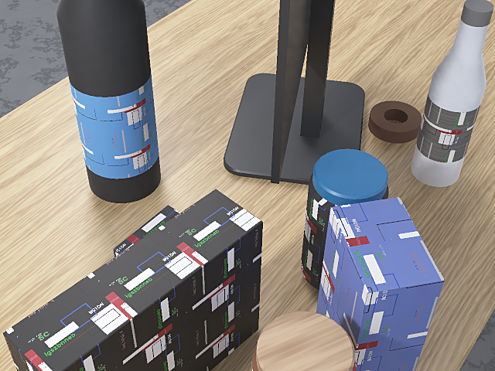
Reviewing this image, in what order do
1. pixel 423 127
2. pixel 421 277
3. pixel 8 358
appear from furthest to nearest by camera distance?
pixel 423 127, pixel 8 358, pixel 421 277

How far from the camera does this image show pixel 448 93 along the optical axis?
769 millimetres

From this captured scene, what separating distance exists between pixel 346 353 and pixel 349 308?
0.066 meters

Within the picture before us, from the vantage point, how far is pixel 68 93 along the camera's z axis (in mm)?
989

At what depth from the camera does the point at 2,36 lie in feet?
8.156

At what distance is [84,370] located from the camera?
1.658 feet

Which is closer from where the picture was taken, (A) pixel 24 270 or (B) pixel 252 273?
(B) pixel 252 273

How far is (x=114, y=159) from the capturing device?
0.782 meters

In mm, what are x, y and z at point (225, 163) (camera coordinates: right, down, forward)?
(-28, -28, 872)

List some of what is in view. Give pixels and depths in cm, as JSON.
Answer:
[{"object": "monitor", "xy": [305, 132], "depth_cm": 90.6}, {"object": "box", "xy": [379, 283], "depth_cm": 54.7}]

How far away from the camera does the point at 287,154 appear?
88.5 centimetres

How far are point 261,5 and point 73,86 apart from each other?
535mm

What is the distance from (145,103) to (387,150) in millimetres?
334

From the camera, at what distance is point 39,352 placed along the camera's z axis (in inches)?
19.52

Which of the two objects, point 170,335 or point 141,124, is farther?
point 141,124

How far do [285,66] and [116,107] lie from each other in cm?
23.6

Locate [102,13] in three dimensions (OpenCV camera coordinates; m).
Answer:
(-0.139, -0.165, 0.667)

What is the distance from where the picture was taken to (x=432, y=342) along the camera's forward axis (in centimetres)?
69.3
